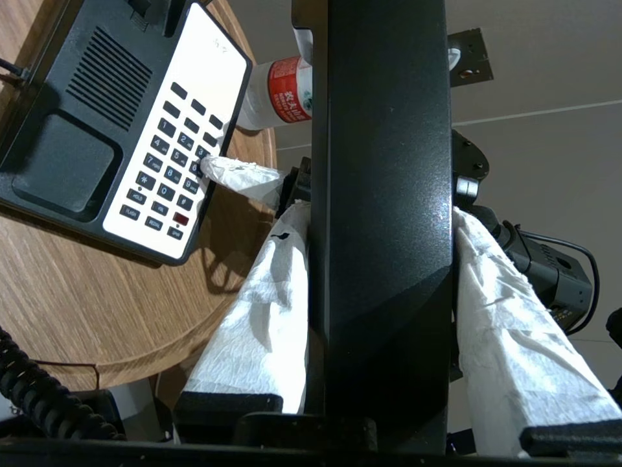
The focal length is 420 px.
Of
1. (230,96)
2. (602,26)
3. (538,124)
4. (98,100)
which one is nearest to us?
(98,100)

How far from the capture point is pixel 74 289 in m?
0.32

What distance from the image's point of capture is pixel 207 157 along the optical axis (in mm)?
367

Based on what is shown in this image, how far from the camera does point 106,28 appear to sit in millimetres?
292

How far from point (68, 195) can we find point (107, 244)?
0.197 feet

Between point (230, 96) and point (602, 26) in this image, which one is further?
point (602, 26)

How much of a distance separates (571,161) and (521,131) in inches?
4.90

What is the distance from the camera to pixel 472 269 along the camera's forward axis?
0.288 ft

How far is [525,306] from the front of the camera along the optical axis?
77mm

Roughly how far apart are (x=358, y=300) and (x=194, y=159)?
0.30 meters

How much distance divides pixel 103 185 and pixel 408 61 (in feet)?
0.86

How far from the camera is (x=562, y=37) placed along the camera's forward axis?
0.68 meters

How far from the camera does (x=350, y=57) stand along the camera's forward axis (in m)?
0.10

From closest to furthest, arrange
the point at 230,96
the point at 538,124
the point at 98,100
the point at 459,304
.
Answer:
the point at 459,304 → the point at 98,100 → the point at 230,96 → the point at 538,124

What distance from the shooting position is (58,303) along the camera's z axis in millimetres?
308

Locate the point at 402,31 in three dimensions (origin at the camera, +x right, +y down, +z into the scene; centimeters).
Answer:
(2.1, -4.6, 9.7)

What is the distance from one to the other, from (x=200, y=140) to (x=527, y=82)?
72.0 cm

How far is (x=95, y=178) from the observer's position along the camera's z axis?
0.30 m

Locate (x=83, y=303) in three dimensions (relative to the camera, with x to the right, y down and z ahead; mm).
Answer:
(-167, 52, 323)

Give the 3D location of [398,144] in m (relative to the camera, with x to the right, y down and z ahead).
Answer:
(0.020, -0.020, 0.096)

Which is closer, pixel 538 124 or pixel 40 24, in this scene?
pixel 40 24

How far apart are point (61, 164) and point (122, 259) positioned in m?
0.10

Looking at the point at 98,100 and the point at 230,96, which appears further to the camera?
the point at 230,96
